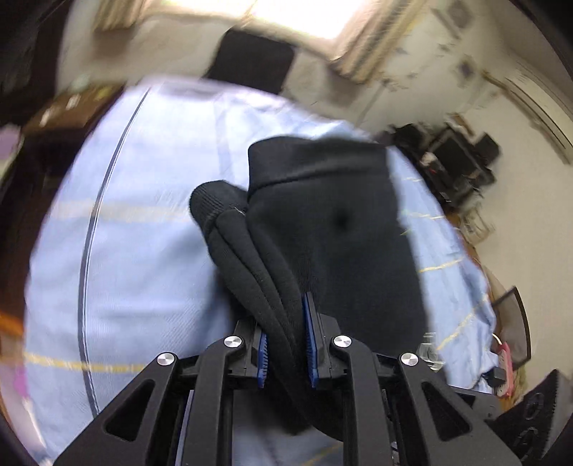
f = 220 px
Find the distance between the spot at pixel (292, 302) and the camera. Answer: 10.1 cm
Please report how much more distance separates the camera from the spot at pixel (272, 72) than from the spot at pixel (451, 248). Answer: 41.7 cm
what depth is the spot at pixel (467, 261) at Answer: 47.9 cm
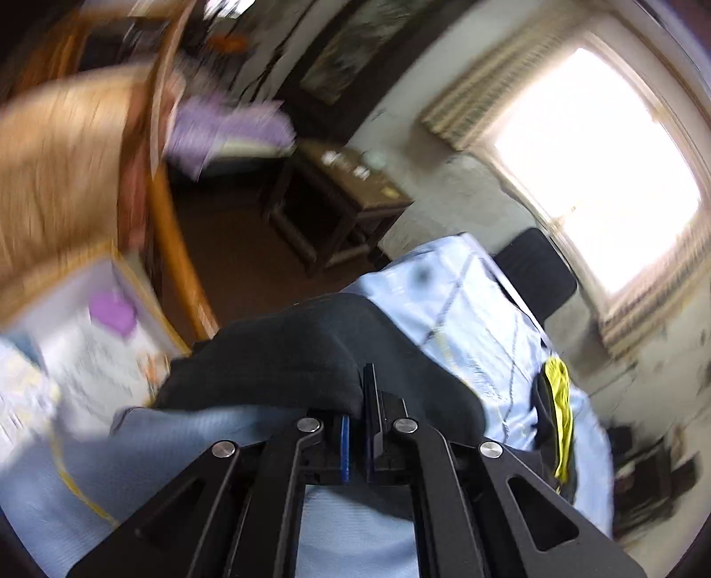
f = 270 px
Find the distance between the spot at pixel (488, 127) and the camera. Answer: 93.8 cm
Please report how much more distance separates the camera from the spot at pixel (277, 210) than from the spot at pixel (534, 204). Answer: 25.3 cm
what depth is the spot at pixel (519, 403) at Answer: 32.4 cm
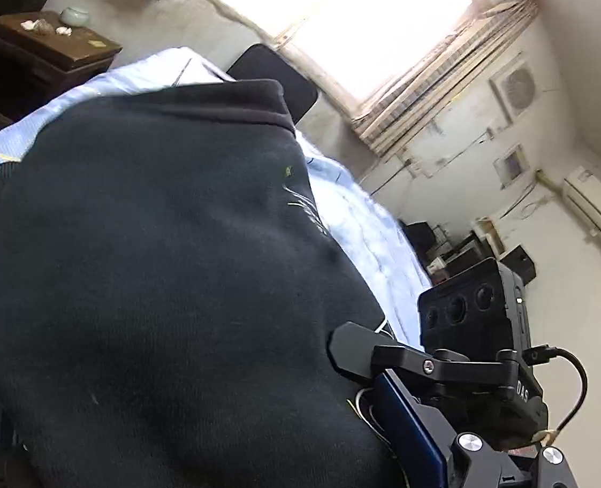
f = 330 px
Find the distance between the spot at pixel (46, 111) and the camera. Answer: 18.5 cm
Please report how much more distance separates the camera from the spot at pixel (397, 170) than from the spot at pixel (413, 43). Answer: 44.4 cm
what depth is the spot at pixel (392, 145) at Answer: 158.8 cm
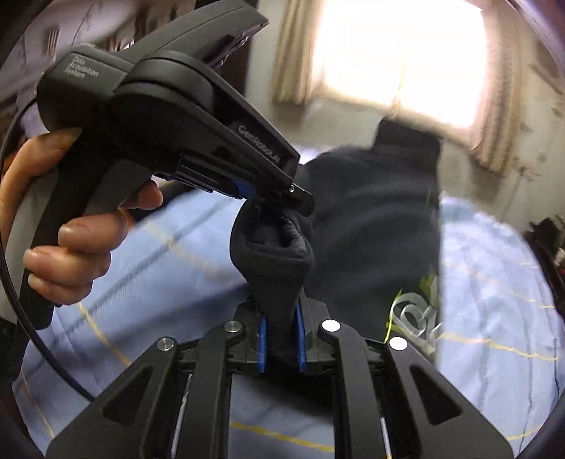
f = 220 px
Find the distance between the spot at pixel (356, 94) and the camera. Answer: 111.7 cm
Please report how much more distance separates the camera from the spot at pixel (261, 391) than from the spot at pixel (302, 309). Answer: 5.6 cm
what depth is the spot at pixel (168, 279) at Answer: 23.1 cm
